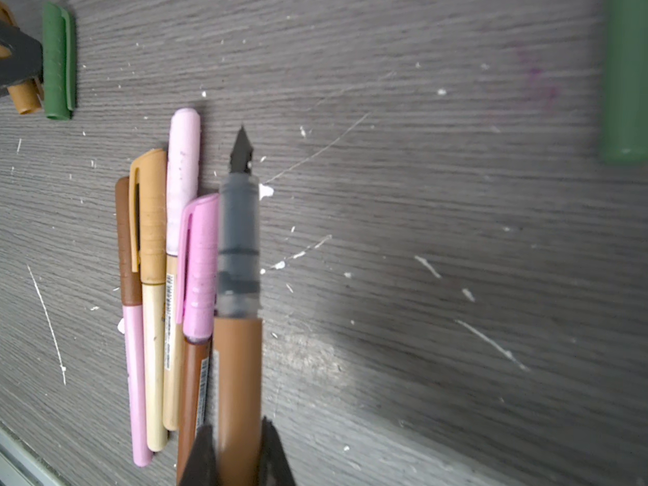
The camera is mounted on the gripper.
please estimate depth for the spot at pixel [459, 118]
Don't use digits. twelve centimetres
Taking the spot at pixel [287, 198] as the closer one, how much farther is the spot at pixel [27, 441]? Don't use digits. seven centimetres
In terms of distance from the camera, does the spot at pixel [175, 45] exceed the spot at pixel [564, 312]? yes
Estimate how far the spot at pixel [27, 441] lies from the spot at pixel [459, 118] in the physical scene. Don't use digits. thirty-two centimetres
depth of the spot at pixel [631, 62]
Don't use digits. ten centimetres
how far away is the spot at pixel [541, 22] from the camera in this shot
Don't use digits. eleven centimetres
